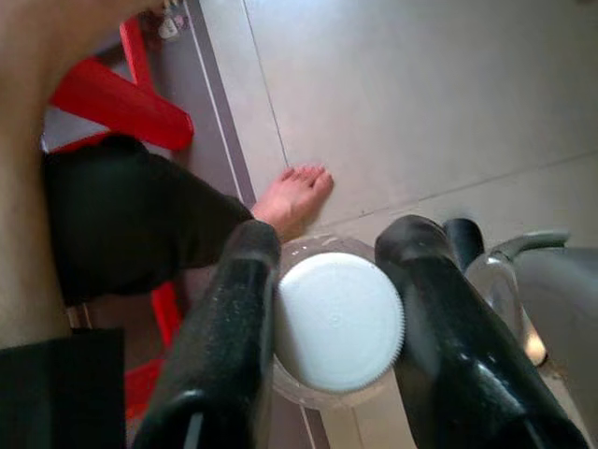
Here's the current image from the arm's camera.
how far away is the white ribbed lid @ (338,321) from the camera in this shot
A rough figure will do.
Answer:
0.07 meters
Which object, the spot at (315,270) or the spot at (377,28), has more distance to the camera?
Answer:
The spot at (377,28)
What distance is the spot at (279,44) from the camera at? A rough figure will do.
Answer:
0.69 meters
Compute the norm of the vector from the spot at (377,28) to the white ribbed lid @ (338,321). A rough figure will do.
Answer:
0.67 meters
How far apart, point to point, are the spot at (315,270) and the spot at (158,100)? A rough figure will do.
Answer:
0.65 meters
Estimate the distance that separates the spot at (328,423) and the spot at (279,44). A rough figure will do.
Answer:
0.70 meters
